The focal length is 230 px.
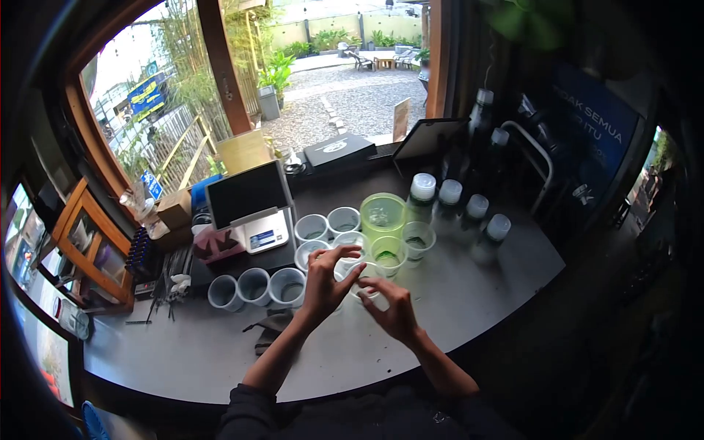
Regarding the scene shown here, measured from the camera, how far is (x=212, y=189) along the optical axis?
902 millimetres

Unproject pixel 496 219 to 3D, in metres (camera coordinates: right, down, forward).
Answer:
(0.382, 0.015, 0.499)

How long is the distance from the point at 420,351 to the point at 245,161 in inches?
26.02

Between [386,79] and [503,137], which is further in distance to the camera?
[386,79]

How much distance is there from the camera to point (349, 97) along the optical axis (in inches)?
168.18

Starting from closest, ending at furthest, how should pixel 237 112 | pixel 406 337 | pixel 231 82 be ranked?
pixel 406 337
pixel 231 82
pixel 237 112

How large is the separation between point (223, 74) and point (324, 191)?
544 millimetres

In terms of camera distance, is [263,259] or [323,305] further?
[263,259]

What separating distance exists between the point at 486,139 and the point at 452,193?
0.966 feet

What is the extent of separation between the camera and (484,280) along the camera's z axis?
0.552 m

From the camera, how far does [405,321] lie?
0.321 metres

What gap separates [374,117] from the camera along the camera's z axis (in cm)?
358.2

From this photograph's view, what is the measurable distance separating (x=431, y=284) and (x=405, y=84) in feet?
18.110

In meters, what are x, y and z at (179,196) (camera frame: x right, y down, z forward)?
(-0.572, -0.060, 0.599)

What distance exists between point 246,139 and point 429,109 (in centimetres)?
70.4

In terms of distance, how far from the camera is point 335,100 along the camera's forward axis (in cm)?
426.2

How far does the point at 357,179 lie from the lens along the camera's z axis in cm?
80.8

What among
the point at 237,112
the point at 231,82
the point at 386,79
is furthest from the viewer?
the point at 386,79

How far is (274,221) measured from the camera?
24.69 inches

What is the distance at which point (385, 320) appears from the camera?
1.081 feet

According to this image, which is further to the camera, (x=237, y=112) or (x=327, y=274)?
(x=237, y=112)

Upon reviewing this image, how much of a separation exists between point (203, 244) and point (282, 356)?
362mm

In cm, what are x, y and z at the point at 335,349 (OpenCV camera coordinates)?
(-3.4, 32.3, 46.7)
